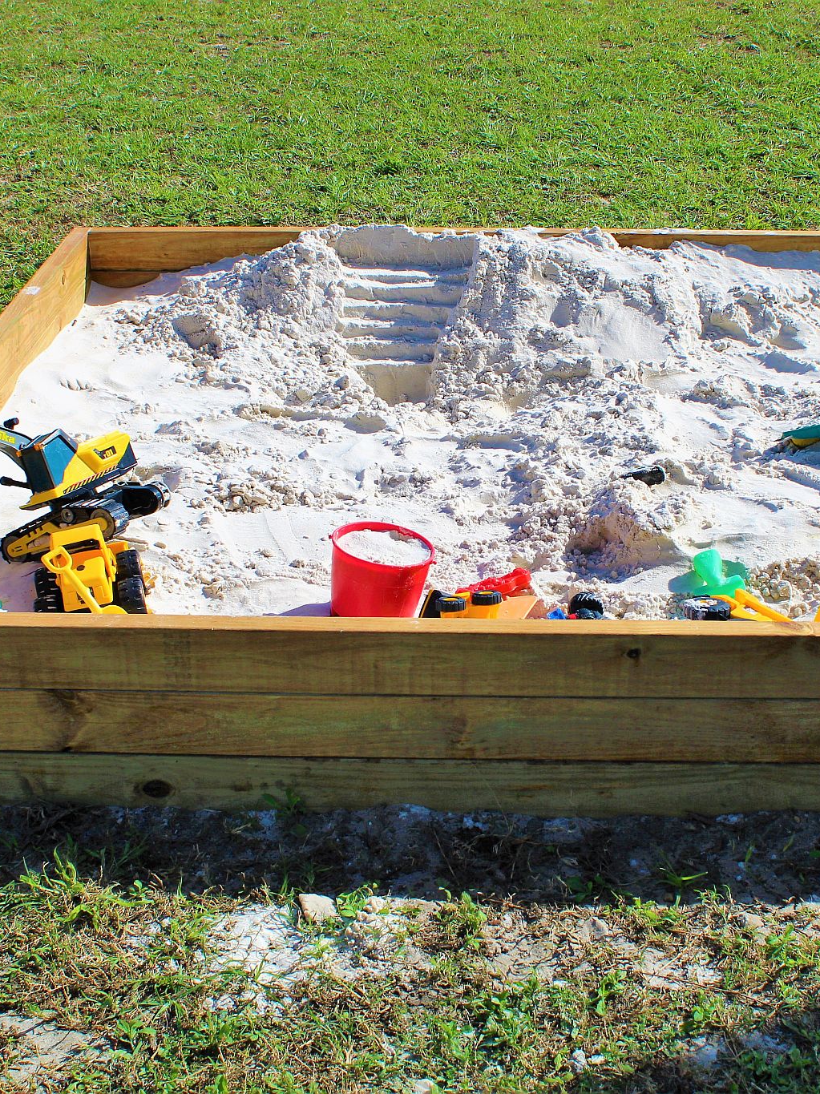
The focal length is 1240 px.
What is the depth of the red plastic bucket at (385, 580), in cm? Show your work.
Edges: (331, 561), (434, 561)
Actual size ≈ 21.5 cm
Size in the image = 434 - 331 = 103 px
Depth = focal length × actual size / size in the image = 1240 × 21.5 / 103 = 258.8 cm
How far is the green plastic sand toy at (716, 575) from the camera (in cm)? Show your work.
Edges: (691, 571), (748, 571)
Actual size ≈ 12.9 cm
Size in the image = 748 - 691 = 57 px
Depth = focal length × actual size / size in the image = 1240 × 12.9 / 57 = 280.6 cm
